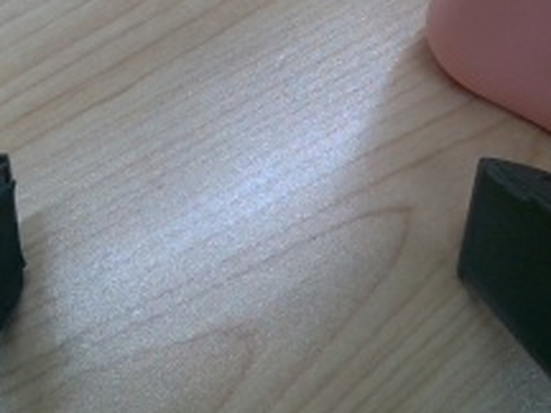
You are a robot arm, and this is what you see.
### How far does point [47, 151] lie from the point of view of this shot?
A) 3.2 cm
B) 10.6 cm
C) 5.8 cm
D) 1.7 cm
B)

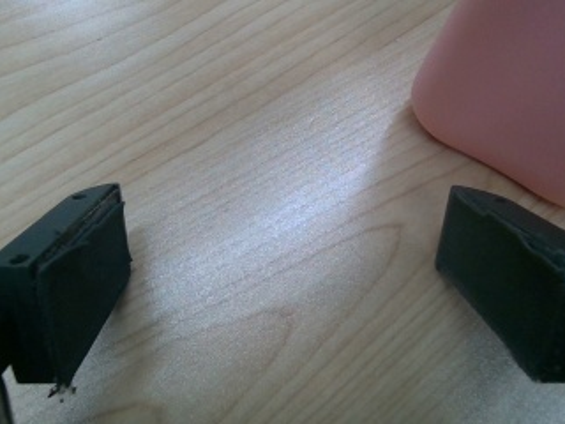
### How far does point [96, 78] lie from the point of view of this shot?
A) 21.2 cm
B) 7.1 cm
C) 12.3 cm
C)

